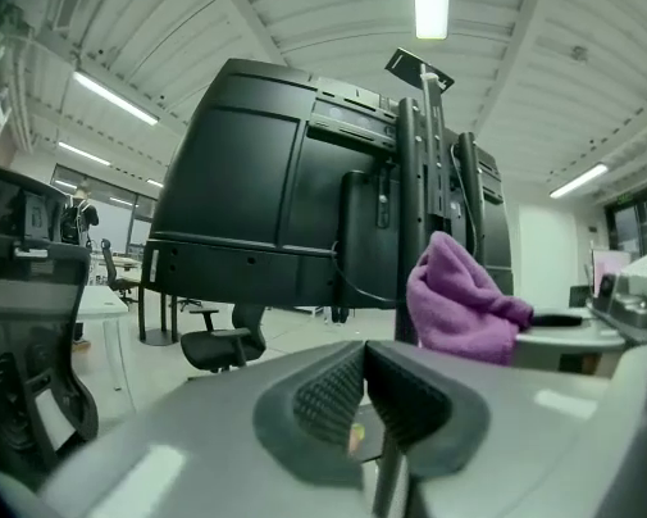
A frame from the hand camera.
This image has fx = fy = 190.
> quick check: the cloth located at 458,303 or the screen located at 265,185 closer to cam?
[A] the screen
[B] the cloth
B
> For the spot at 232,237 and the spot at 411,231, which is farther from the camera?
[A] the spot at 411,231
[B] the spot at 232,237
B
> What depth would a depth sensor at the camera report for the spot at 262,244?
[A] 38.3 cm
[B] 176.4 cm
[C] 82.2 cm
A
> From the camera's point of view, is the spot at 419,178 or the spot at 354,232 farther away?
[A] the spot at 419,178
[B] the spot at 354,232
B
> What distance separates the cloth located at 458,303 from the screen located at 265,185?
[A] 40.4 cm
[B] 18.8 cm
A
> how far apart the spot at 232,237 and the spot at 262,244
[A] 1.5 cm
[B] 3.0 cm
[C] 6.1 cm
C
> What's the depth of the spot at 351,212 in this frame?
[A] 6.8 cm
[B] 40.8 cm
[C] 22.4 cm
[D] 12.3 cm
B
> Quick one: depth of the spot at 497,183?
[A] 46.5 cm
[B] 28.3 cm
A
